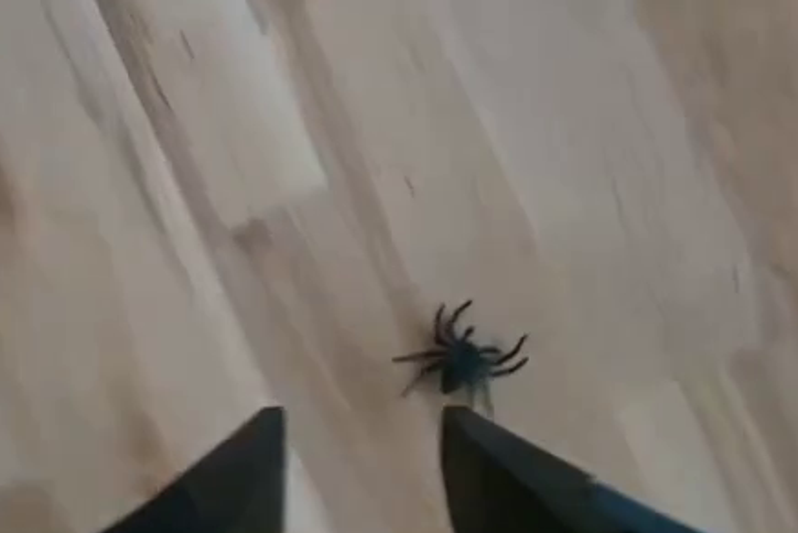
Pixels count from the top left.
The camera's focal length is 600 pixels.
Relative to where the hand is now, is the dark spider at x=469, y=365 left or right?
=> Right, I think.
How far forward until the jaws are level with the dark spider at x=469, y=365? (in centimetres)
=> The dark spider at x=469, y=365: 5.4 cm.
